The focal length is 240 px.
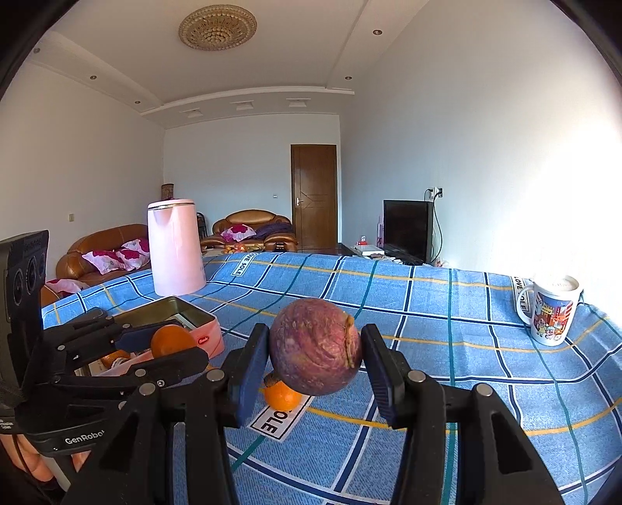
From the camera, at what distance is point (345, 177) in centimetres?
412.8

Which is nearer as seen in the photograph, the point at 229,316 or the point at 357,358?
the point at 357,358

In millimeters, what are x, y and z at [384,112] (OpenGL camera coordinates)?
(800, 1765, -2223)

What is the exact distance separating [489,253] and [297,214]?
12.339 ft

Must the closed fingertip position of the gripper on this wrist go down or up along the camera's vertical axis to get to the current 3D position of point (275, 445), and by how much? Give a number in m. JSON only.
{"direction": "down", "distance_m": 0.111}

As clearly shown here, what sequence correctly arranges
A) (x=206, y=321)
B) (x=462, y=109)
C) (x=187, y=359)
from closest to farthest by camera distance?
1. (x=187, y=359)
2. (x=206, y=321)
3. (x=462, y=109)

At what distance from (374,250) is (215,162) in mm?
3467

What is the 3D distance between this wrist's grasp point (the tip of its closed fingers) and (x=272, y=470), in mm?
123

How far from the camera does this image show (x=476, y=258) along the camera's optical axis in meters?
1.24

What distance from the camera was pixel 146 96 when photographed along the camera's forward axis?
2241mm

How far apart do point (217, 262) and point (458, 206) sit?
1497mm

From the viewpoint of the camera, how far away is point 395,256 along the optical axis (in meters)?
2.02

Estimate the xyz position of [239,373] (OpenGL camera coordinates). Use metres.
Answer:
(-0.027, -0.038, -0.078)

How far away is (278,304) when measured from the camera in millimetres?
441

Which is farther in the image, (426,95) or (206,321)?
(426,95)

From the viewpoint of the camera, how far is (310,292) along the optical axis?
466mm

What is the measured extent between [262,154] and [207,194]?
1282 millimetres

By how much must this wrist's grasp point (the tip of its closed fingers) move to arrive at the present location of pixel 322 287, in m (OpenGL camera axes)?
(0.016, -0.003, -0.339)

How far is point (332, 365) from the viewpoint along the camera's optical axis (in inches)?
3.69

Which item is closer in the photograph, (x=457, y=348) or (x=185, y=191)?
(x=457, y=348)

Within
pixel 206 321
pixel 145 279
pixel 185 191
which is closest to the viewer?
pixel 206 321

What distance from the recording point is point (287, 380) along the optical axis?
0.323ft

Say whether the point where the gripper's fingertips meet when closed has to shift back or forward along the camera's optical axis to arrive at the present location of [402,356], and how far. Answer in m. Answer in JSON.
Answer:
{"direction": "back", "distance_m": 0.039}

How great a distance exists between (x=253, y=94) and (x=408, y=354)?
4109 mm

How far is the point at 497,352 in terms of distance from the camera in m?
0.24

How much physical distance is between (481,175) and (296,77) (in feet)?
9.97

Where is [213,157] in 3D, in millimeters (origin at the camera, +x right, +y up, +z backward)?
(-1913, 2099, -3903)
